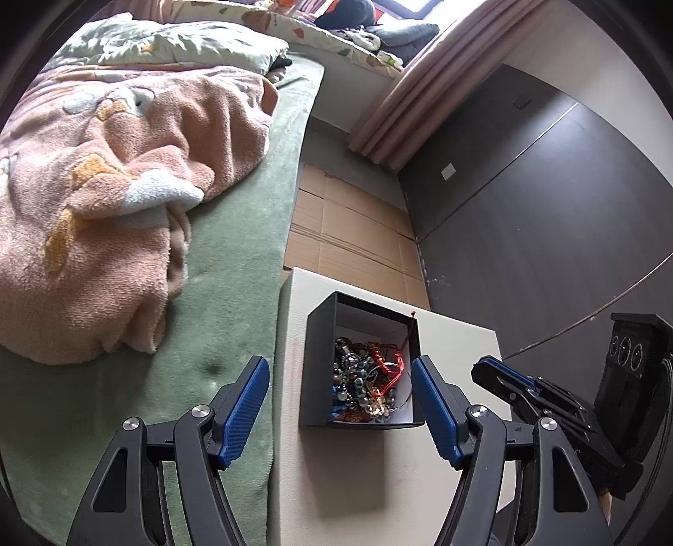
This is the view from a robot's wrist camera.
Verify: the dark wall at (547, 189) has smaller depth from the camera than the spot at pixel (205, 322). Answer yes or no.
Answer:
No
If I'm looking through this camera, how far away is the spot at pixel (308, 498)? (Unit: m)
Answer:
That's 0.177 meters.
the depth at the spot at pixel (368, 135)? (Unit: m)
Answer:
The camera is 1.344 meters from the spot at pixel (368, 135).
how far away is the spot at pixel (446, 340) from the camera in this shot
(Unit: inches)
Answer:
15.0 inches from the camera.
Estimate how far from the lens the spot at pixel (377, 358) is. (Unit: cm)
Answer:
Close to 25.1 centimeters.
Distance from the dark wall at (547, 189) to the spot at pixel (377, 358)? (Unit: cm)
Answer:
About 99.1 centimeters.
